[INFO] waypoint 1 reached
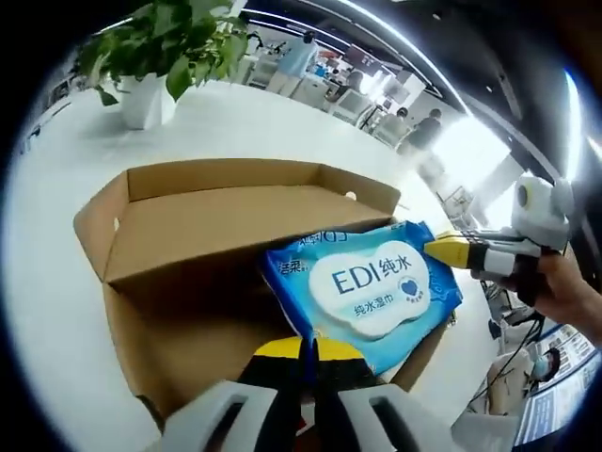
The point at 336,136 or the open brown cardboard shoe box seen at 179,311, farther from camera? The point at 336,136.
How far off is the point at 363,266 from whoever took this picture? 149 mm.
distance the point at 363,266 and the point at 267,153 313 mm.
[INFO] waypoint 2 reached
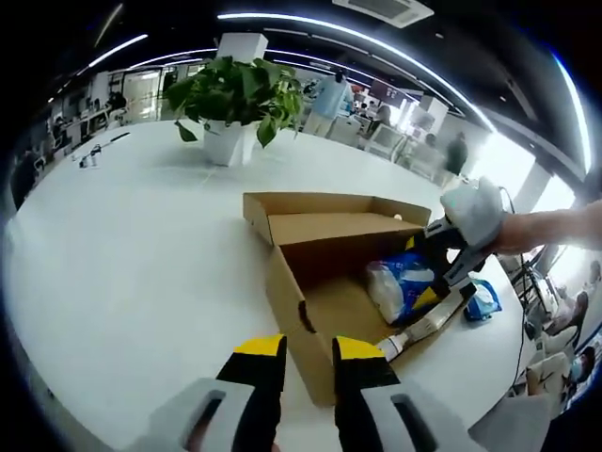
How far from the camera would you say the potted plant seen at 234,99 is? 295 mm.
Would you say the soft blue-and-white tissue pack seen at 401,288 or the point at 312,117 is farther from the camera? The point at 312,117.
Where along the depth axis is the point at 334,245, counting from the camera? 243 mm.
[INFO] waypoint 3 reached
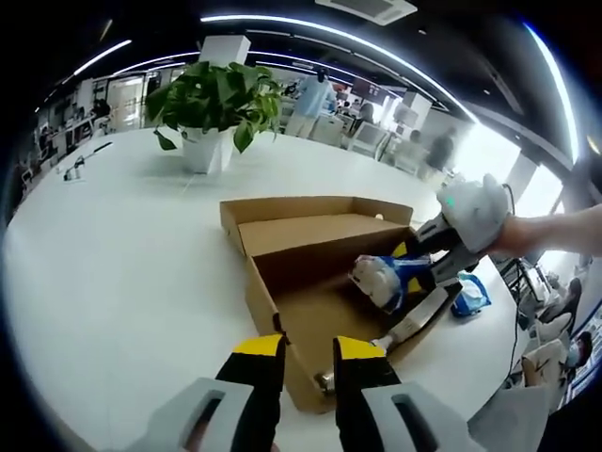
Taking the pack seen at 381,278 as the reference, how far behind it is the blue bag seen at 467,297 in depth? 79 mm.
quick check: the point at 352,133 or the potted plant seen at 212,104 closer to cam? The potted plant seen at 212,104.
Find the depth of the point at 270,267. 212 mm.
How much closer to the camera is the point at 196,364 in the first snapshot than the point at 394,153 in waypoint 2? 2196 mm.
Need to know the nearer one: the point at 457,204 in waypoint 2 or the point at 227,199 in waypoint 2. The point at 457,204 in waypoint 2.
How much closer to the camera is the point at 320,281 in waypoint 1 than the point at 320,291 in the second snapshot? 141 mm.
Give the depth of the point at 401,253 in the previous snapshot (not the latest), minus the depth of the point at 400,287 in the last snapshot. 73 mm.
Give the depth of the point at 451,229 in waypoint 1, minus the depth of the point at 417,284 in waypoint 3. 471 mm.
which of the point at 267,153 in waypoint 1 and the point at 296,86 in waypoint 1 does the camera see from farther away The point at 296,86 in waypoint 1.
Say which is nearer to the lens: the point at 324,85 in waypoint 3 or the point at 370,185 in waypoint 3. The point at 370,185 in waypoint 3.
